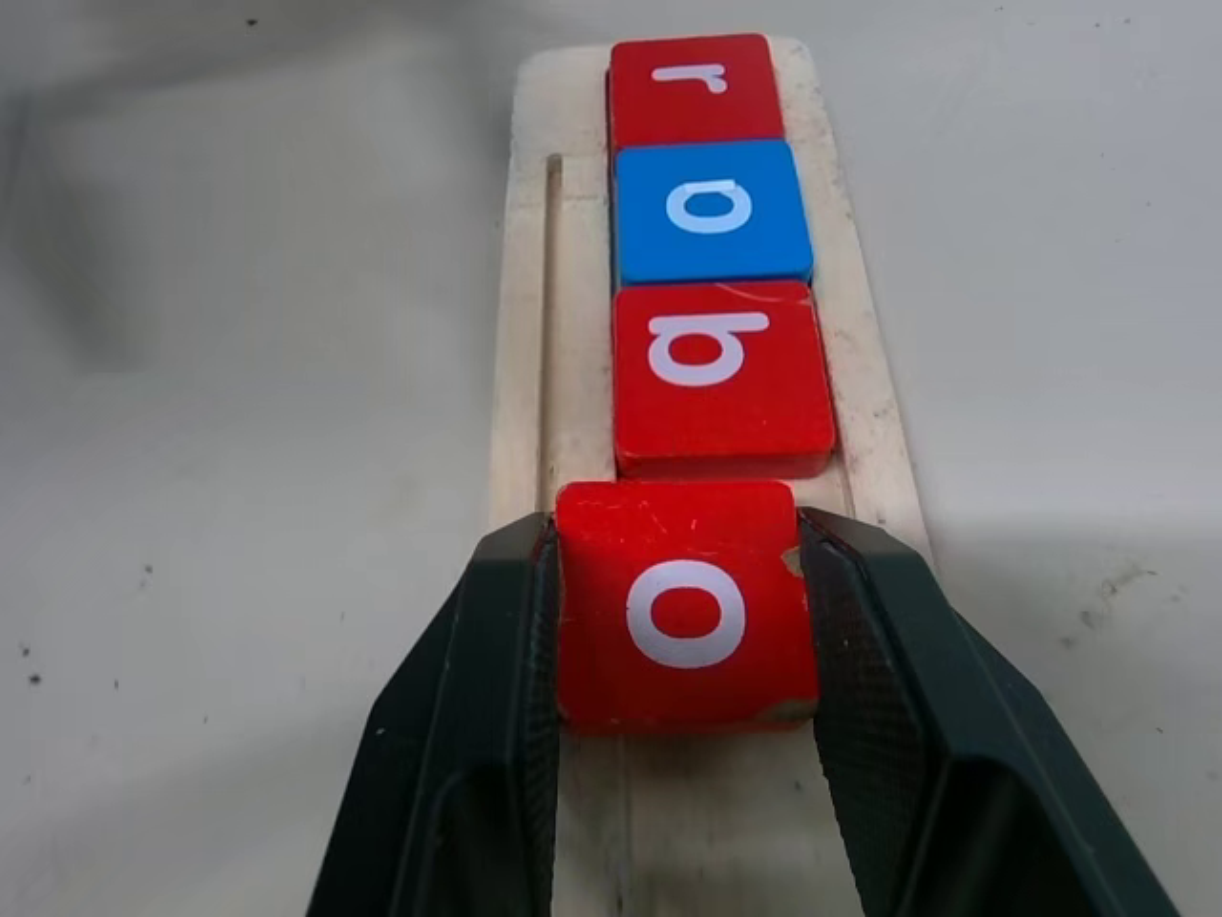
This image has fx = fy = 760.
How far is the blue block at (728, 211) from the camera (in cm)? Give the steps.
Physical size ≈ 3.1 cm
Opposite edges: (617, 214), (802, 210)
Size in the image = √((802 - 617)² + (214 - 210)²) = 185 px
Depth = focal length · physical size / size in the image = 760 · 3.1 / 185 = 12.7 cm
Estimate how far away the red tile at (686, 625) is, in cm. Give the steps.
Physical size ≈ 2.9 cm
Opposite edges: (685, 483), (687, 729)
Size in the image = √((687 - 685)² + (729 - 483)²) = 246 px
Depth = focal length · physical size / size in the image = 760 · 2.9 / 246 = 9.0 cm
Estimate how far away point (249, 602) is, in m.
0.110
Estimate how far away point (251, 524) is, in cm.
11.5
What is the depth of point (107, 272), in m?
0.141
